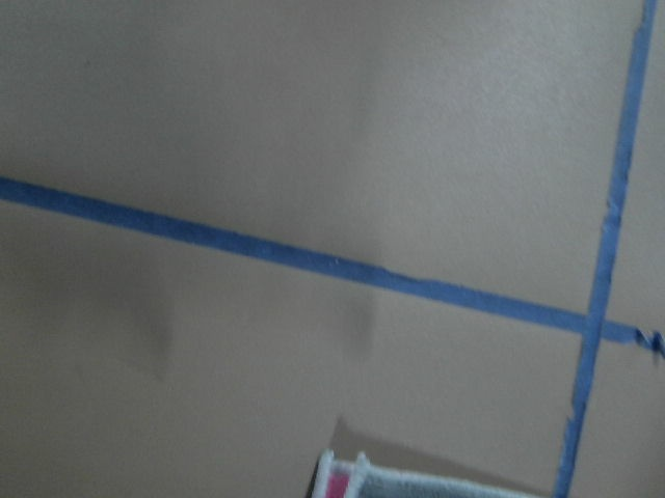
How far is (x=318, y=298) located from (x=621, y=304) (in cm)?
15.6

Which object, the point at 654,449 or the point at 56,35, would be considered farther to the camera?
the point at 654,449

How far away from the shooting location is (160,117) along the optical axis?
0.225 m

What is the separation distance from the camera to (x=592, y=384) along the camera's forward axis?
0.797ft

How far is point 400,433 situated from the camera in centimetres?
23.0

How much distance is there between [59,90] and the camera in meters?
0.221

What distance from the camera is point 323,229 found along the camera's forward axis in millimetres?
231

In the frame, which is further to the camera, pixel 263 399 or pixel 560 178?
pixel 560 178

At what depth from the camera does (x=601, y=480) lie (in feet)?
0.788

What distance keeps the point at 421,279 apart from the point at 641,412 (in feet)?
0.438

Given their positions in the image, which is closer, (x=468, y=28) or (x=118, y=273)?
(x=118, y=273)

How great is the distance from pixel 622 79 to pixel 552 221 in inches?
3.42

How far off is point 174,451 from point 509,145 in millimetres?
217

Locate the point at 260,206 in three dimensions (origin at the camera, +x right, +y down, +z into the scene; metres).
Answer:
(-0.034, -0.021, 0.228)

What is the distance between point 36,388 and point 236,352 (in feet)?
0.288

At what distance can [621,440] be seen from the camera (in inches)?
9.56

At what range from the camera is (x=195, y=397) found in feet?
0.722

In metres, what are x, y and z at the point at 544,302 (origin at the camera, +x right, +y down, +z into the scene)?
(0.106, 0.025, 0.242)

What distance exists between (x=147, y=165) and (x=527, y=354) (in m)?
0.204

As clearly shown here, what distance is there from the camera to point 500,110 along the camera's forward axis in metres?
0.244

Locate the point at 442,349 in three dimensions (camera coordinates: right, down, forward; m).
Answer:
(0.053, 0.047, 0.235)
